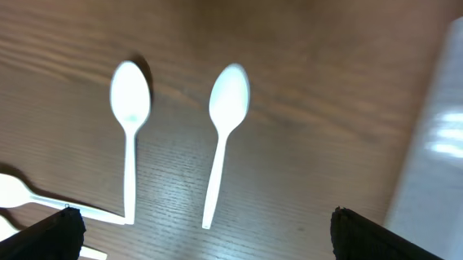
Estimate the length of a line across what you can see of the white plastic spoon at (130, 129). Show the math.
Physical size ≈ 16.9 cm
Endpoints: (130, 62), (130, 223)
Apparent size = 223 - 62 = 161 px
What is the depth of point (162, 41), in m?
0.253
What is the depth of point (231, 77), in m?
0.252
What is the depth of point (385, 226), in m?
0.271
